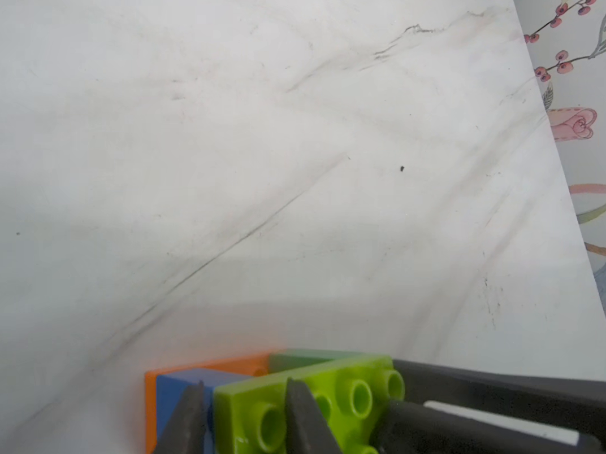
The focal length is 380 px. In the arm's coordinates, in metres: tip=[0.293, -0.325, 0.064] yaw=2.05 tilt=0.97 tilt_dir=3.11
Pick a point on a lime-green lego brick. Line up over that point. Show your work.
Lime-green lego brick: at (354, 384)
Spot straight below the gripper: (246, 406)
Offset right in the picture ≈ 0.032 m
Offset up in the picture ≈ 0.003 m
Picture right, in the arm's axes = (cos(yaw), sin(yaw)) = (cos(2.05), sin(2.05)) = (-0.461, 0.887)
Picture up, in the arm's axes = (-sin(yaw), cos(yaw)) = (-0.887, -0.461)
Move = offset right × picture right + offset up × picture up = 0.032 × (-0.461, 0.887) + 0.003 × (-0.887, -0.461) = (-0.017, 0.027) m
New position = tip + move = (0.293, -0.325) + (-0.017, 0.027) = (0.276, -0.298) m
Length of the move = √((-0.017)² + 0.027²) = 0.032 m
Lined up already (within 0.02 m)? 0.032 ≥ 0.02, so no
